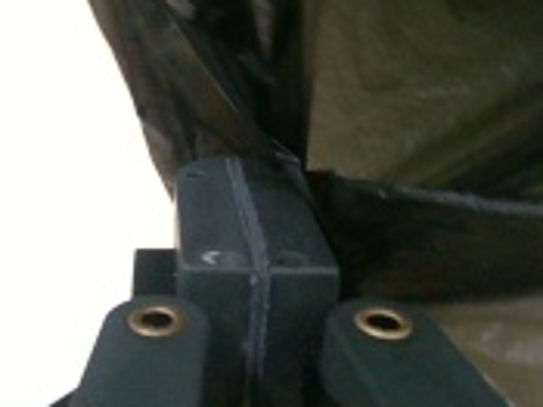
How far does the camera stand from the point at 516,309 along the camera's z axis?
5.56 inches

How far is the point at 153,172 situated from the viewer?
6.89 inches

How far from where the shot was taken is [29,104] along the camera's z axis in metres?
0.19

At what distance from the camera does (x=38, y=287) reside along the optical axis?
159 millimetres

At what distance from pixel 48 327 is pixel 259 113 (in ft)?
0.26

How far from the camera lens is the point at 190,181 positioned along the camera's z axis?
4.05 inches

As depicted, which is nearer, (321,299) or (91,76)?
(321,299)

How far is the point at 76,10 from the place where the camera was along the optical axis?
8.21 inches

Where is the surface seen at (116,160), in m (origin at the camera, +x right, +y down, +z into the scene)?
(-0.042, -0.012, 0.178)

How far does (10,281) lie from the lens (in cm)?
16.0

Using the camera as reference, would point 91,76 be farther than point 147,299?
Yes

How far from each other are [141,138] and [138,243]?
0.106ft

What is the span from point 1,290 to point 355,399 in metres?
0.12

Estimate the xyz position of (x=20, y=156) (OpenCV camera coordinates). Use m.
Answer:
(-0.070, -0.013, 0.179)

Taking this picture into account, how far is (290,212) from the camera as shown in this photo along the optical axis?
93 mm

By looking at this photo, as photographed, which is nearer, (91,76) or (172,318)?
(172,318)

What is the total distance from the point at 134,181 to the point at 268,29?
85 millimetres

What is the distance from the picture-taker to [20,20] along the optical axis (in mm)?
208

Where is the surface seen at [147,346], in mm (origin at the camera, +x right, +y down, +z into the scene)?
(-12, 14, 66)

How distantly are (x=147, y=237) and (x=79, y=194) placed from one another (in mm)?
24
